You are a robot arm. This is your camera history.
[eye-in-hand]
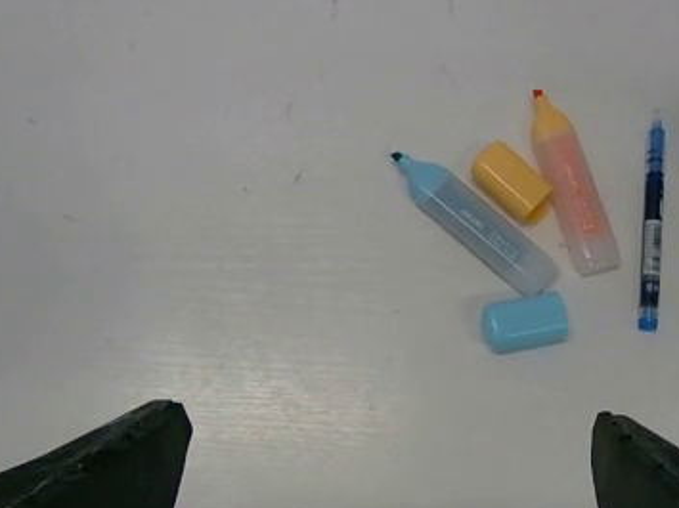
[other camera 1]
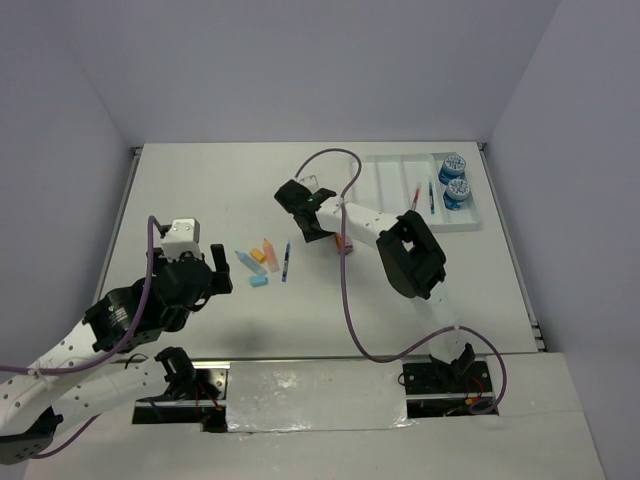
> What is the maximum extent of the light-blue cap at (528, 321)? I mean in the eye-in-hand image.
42 mm
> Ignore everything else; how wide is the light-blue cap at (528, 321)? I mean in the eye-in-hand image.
24 mm
